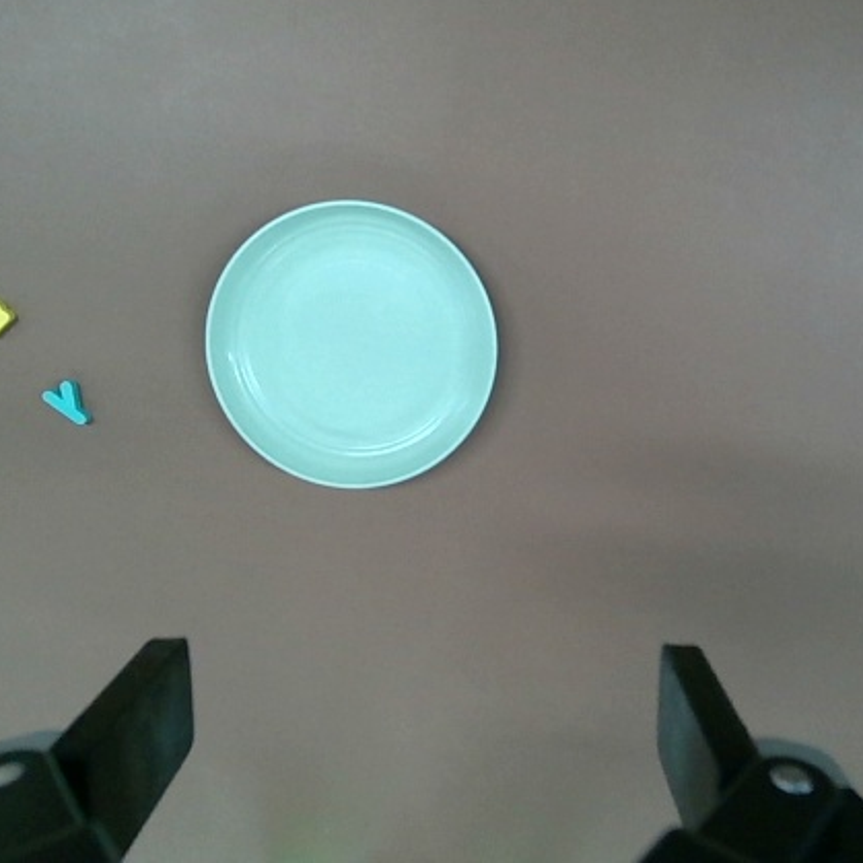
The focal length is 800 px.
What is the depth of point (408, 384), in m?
0.57
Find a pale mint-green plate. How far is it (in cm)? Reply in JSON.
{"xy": [349, 322], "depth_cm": 56.1}
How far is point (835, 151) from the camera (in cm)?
55.1
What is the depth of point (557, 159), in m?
0.55
